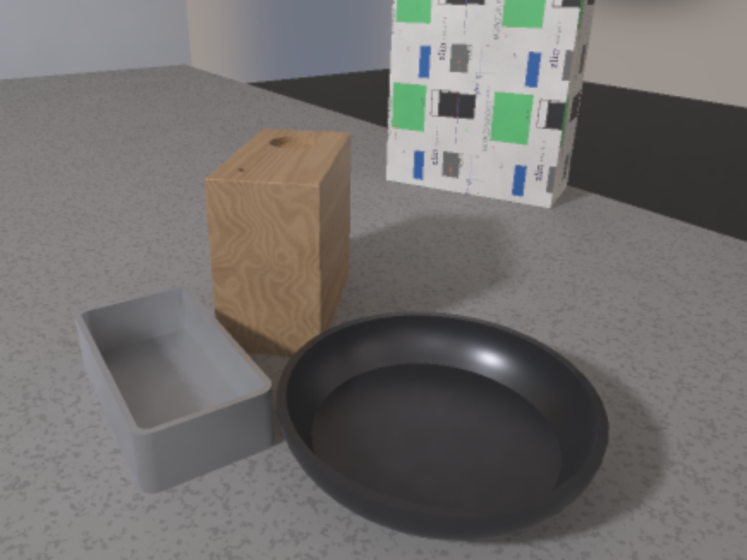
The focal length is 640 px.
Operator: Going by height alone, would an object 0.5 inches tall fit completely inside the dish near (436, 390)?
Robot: yep
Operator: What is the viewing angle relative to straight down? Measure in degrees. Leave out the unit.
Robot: 63
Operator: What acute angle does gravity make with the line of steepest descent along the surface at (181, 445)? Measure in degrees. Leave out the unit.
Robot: 0
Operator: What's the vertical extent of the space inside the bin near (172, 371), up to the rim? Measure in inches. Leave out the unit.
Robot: 0.8
